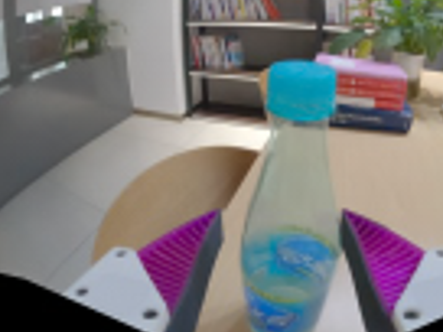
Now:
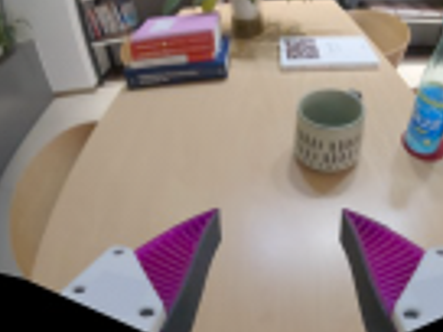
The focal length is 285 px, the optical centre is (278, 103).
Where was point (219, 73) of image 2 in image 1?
[404, 126]
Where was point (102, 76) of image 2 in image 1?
[192, 108]
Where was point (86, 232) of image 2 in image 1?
hidden
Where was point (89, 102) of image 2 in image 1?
[174, 129]
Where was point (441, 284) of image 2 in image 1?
on the gripper
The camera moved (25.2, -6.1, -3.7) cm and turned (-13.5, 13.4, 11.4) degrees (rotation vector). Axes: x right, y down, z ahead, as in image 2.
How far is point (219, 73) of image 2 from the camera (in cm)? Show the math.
In image 1: (404, 126)
Lens distortion: too large to triangulate
Estimated depth ≈ 63.0 cm
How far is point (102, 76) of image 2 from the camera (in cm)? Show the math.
In image 1: (192, 108)
Lens distortion: too large to triangulate
Estimated depth ≈ 221.6 cm
